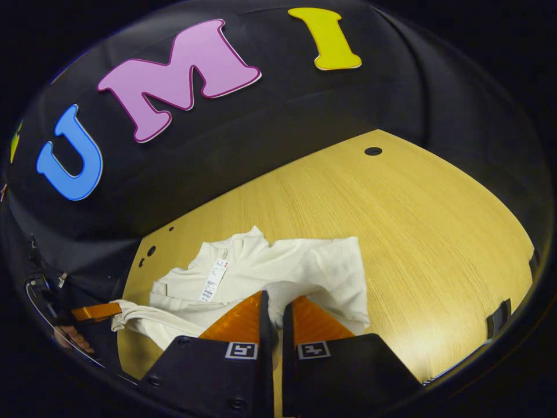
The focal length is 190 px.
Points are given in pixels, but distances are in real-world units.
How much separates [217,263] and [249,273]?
8.8 cm

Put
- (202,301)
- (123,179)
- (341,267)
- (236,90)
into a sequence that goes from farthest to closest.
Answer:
1. (123,179)
2. (236,90)
3. (202,301)
4. (341,267)

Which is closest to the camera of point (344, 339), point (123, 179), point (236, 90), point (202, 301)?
point (344, 339)

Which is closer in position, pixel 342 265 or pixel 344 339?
pixel 344 339

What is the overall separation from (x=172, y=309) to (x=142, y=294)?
0.659ft

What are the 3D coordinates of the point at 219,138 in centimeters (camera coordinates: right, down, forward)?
(-15.7, -21.6, 44.9)

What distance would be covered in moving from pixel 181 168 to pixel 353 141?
1.851 feet

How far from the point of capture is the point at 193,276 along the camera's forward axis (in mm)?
376

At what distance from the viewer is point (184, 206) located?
0.594 metres

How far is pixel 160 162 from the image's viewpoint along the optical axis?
43.4 cm

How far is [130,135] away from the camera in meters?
0.332

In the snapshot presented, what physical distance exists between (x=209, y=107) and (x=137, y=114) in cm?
19.3

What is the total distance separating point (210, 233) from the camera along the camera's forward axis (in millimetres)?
493

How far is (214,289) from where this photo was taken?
0.330 metres

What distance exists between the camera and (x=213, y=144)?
1.500 ft

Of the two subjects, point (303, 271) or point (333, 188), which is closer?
point (303, 271)

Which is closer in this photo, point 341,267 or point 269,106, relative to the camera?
point 341,267

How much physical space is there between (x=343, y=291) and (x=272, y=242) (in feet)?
0.622

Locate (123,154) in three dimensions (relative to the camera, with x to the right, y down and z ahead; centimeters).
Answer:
(-42.8, -17.7, 36.0)

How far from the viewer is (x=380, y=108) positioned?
484 millimetres

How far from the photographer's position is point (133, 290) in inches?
16.47

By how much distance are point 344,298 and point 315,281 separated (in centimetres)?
5.5

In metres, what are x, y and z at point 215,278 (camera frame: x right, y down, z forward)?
(-0.131, 0.166, 0.348)
